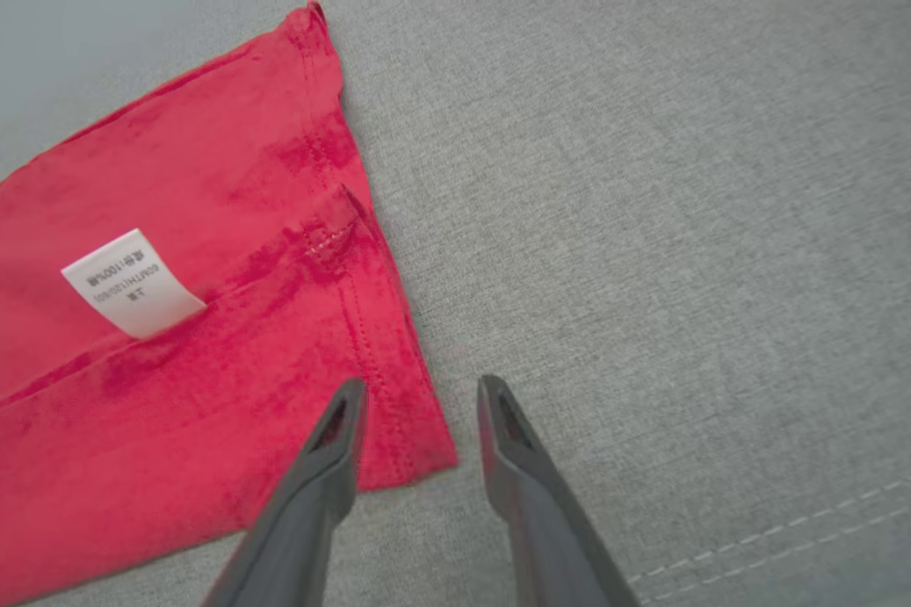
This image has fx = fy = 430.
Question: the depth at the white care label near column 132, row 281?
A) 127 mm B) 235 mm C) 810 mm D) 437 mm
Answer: A) 127 mm

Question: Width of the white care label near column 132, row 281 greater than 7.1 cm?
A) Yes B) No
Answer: B) No

